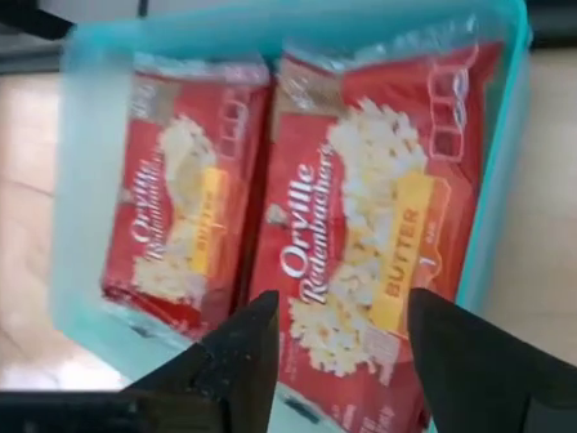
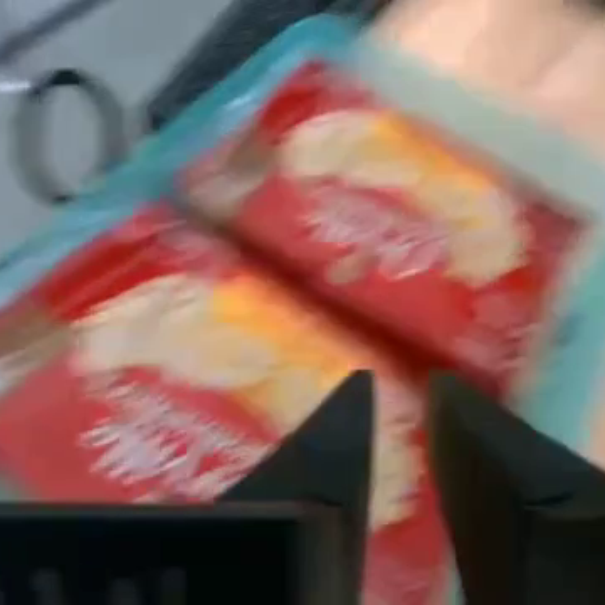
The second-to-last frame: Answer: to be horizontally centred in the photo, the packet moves right.
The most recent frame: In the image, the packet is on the right.
